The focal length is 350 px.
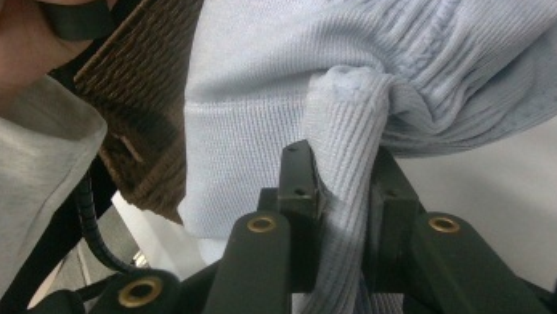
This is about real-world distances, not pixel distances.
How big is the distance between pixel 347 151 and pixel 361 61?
3.4 cm

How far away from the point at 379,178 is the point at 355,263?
2.1 cm

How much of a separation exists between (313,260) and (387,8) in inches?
2.93

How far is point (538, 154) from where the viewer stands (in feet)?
0.72

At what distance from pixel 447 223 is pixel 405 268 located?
0.56 inches

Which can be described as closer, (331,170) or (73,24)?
(331,170)

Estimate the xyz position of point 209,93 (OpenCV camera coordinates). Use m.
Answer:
(-0.024, -0.023, 0.126)

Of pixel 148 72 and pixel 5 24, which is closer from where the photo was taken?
pixel 5 24

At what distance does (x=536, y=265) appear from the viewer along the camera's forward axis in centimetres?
19.5

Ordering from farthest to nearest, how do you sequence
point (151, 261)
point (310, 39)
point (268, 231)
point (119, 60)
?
point (119, 60) > point (151, 261) > point (310, 39) > point (268, 231)

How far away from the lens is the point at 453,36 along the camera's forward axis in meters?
0.10

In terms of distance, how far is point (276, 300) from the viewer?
0.06 m

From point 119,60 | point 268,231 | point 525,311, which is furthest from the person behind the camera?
point 119,60

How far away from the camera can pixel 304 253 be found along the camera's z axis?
81 mm

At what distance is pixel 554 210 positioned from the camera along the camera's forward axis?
0.20m

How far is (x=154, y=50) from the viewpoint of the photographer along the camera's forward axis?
443 millimetres

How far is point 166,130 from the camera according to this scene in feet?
1.53

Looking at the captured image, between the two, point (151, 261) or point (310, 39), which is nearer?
point (310, 39)

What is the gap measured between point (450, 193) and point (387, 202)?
19.3 cm

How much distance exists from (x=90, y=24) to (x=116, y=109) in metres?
0.32

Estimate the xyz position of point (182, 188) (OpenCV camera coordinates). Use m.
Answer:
(-0.069, 0.022, 0.256)

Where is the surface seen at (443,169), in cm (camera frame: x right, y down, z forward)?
(12.2, 0.9, 25.2)

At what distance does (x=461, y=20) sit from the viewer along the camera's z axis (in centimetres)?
9.5
